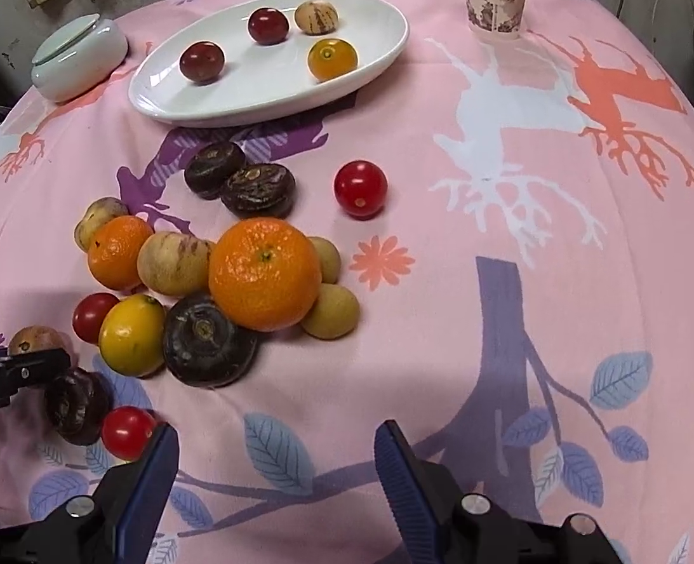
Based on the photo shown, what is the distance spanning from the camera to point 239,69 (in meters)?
0.32

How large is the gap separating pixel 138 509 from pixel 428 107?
0.29m

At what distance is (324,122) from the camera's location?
0.27 m

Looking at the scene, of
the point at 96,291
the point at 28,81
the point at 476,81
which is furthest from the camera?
the point at 28,81

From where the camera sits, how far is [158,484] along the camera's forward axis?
0.273 ft

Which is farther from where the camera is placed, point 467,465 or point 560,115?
point 560,115

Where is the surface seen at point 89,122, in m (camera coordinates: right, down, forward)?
(-0.263, -0.182, 0.327)

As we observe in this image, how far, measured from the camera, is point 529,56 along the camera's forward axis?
29.0cm

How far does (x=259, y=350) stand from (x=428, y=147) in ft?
0.55

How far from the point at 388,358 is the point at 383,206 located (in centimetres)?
9.1

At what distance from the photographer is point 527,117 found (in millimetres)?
249

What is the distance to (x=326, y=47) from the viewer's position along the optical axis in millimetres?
252

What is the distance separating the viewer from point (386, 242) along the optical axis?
21.0 cm

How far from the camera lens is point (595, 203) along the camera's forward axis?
20.6 cm

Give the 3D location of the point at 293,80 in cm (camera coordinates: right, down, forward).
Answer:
(-3.8, -17.2, 29.7)

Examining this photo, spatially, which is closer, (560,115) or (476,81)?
(560,115)

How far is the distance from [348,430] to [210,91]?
0.988ft

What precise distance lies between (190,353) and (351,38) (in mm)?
325

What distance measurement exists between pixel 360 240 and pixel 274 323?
0.08m

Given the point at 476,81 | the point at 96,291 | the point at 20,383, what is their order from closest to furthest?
1. the point at 20,383
2. the point at 96,291
3. the point at 476,81

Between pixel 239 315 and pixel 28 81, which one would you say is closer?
pixel 239 315

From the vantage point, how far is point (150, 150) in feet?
0.92

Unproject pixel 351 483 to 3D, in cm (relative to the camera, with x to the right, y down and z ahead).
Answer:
(0.4, 8.5, 15.2)
